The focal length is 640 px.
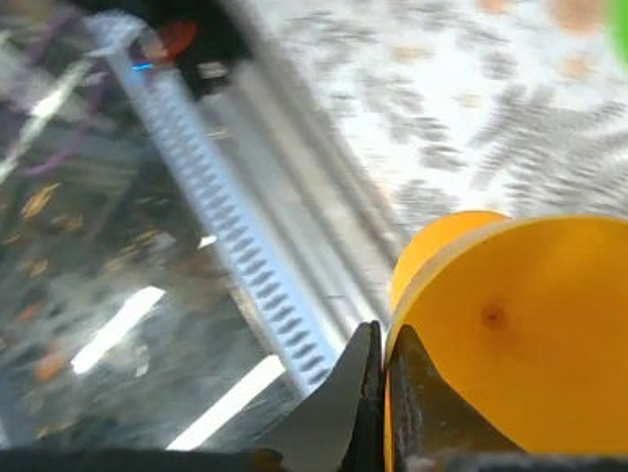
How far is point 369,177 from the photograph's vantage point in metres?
0.45

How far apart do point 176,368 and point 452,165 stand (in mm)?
285

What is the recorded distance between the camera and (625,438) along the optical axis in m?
0.14

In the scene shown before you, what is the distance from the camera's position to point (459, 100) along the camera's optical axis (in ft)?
1.37

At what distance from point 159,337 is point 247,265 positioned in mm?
110

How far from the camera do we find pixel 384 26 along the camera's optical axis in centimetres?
45.4

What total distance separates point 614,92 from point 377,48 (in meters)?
0.17

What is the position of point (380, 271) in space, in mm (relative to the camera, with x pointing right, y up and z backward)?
(47, -25, -443)

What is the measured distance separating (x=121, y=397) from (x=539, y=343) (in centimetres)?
48.4

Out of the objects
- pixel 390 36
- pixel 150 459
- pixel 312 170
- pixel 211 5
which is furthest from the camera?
pixel 211 5

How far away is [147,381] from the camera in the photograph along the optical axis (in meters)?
0.56

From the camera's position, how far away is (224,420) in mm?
511

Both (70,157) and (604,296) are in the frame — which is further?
(70,157)

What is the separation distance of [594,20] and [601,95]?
0.05 metres

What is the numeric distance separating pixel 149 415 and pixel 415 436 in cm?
51.5

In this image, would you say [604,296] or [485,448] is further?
[604,296]

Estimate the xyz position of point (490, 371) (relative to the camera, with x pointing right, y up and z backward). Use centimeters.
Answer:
(4.7, -3.6, -16.4)

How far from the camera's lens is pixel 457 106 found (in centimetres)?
41.9

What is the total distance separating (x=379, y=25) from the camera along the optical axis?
45.6 centimetres

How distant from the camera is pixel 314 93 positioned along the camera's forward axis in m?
0.48

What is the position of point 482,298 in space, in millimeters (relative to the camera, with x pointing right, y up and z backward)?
(43, -16, -160)

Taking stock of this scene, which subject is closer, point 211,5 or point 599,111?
point 599,111

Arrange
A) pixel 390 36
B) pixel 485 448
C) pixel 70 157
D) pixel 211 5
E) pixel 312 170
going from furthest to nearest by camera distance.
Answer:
pixel 70 157 → pixel 211 5 → pixel 312 170 → pixel 390 36 → pixel 485 448
